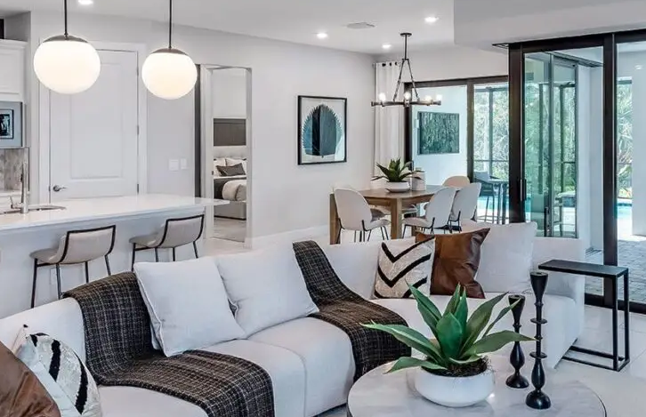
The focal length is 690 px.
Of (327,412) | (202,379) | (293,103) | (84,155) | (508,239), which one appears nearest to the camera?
(202,379)

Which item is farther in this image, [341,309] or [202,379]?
[341,309]

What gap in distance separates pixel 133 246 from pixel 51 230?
0.62 metres

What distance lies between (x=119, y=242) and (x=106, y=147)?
1880 millimetres

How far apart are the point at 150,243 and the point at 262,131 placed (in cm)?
348

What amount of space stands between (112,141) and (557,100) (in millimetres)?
4315

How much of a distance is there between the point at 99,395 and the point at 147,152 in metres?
5.12

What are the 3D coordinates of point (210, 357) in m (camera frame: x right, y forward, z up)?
(-0.48, 3.08, -0.65)

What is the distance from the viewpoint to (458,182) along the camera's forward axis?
8.30 metres

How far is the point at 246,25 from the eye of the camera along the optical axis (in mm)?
7560

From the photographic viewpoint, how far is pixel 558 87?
18.5 ft

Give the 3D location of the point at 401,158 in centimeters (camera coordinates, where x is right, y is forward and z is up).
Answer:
(117, 994, 72)

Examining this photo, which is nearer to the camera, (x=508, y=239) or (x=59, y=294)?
(x=508, y=239)

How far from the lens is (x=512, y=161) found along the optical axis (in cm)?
582

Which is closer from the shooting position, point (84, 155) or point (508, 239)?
point (508, 239)

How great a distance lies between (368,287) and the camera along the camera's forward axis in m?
4.21

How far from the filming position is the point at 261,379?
292 centimetres

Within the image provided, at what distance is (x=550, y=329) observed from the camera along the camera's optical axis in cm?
392

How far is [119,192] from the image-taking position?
7.24 metres

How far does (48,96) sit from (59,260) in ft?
8.47

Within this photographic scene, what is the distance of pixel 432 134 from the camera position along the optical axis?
10065 millimetres

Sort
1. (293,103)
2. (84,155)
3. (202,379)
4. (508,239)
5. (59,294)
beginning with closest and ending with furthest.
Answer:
1. (202,379)
2. (508,239)
3. (59,294)
4. (84,155)
5. (293,103)

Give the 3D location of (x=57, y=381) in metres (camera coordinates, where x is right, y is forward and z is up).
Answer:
(-0.86, 2.37, -0.57)
